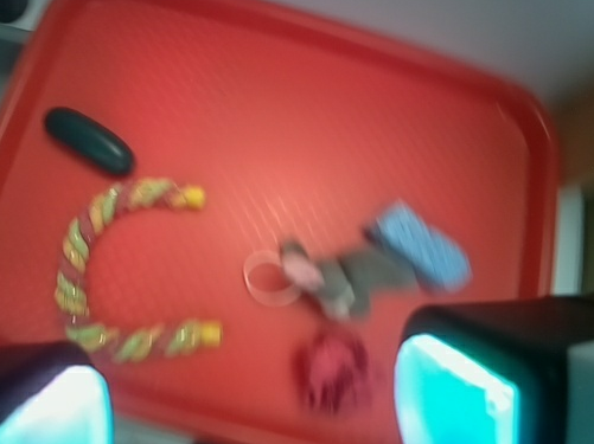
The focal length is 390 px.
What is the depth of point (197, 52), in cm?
28.9
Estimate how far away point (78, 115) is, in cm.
26.0
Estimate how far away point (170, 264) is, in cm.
25.9
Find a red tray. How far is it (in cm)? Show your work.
Position in the image: (307, 122)
Edges: (190, 431), (329, 22)
Apparent span = sqrt((329 - 190)^2 + (431 - 22)^2) = 432 px
True span: about 29.8 cm
Depth = focal length * true span / apparent span = 390 * 29.8 / 432 = 26.9 cm
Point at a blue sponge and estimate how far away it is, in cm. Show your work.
Position in the image: (400, 231)
Edges: (381, 215), (465, 282)
Apparent span = sqrt((465 - 381)^2 + (282 - 215)^2) = 107 px
True span: about 7.4 cm
Depth = focal length * true span / apparent span = 390 * 7.4 / 107 = 27.0 cm
